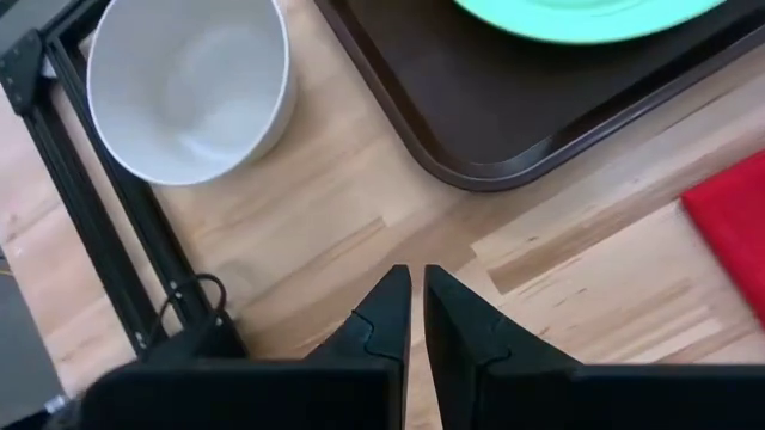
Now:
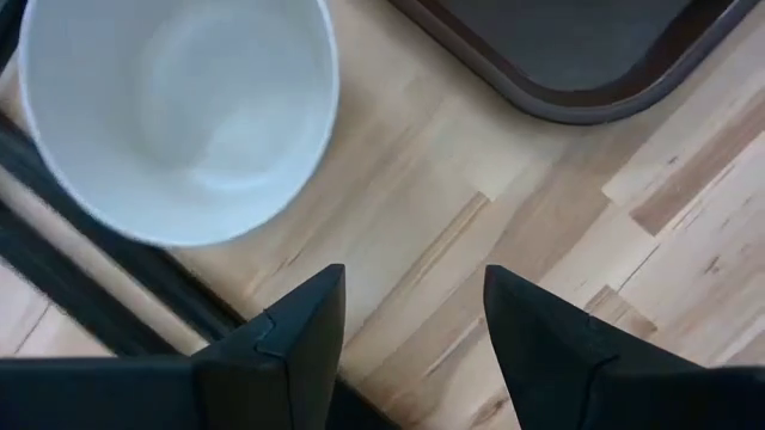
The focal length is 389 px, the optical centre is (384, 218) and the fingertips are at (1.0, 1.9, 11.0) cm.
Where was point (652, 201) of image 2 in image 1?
[508, 266]
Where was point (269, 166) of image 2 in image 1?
[230, 144]
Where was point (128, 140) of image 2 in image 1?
[147, 100]
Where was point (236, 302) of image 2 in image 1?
[184, 243]
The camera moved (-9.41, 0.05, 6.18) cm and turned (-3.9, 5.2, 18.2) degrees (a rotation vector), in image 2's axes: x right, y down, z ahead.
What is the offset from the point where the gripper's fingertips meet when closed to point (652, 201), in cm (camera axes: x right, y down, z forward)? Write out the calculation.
Match in image 1: (508, 266)
Lens distortion: small
Without the rotation = (508, 266) rotated by (3.9, -5.2, -18.2) degrees = (475, 204)
Disparity in x = 475 - 652 = -177 px
Pixels from centre = 475 - 384 = 91 px
Depth = (focal length · move right - pixels from centre · move ahead) / disparity = (389 · (-9.41) - 91 · 6.18) / (-177) = (-3660.49 - 562.38) / (-177) = -4222.87 / (-177) = 23.9 cm
Right of the camera ≈ 16.7 cm
Down from the camera ≈ -1.1 cm
From the fingertips = (right, down, depth) - fingertips = (16.7, -1.1, 23.9) - (1.0, 1.9, 11.0) = (15.7, -3.0, 12.9) cm
Is that point where the fingertips would close? no
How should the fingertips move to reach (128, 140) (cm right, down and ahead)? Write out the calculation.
Match in image 1: (147, 100)
Lens distortion: small
Without the rotation = (147, 100) rotated by (3.9, -5.2, -18.2) degrees = (59, 155)
Disparity in x = 59 - 128 = -69 px
Pixels from centre = 59 - 384 = -325 px
Depth = (focal length · move right - pixels from centre · move ahead) / disparity = (389 · (-9.41) - (-325) · 6.18) / (-69) = (-3660.49 - (-2008.5)) / (-69) = -1651.99 / (-69) = 23.9 cm
Right of the camera ≈ -16.0 cm
Down from the camera ≈ -4.9 cm
From the fingertips = (right, down, depth) - fingertips = (-16.0, -4.9, 23.9) - (1.0, 1.9, 11.0) = (-17.0, -6.8, 12.9) cm
Is that point where the fingertips would close? no
